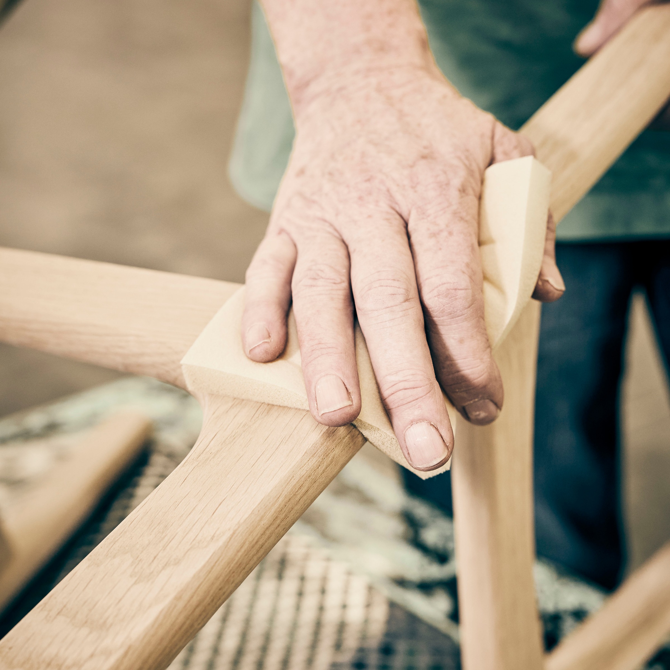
- estimated depth of the beige sanding paper: 10 inches
- the spot at [126, 338] camera depth: 10 inches
- the spot at [369, 41] depth (from camera): 12 inches
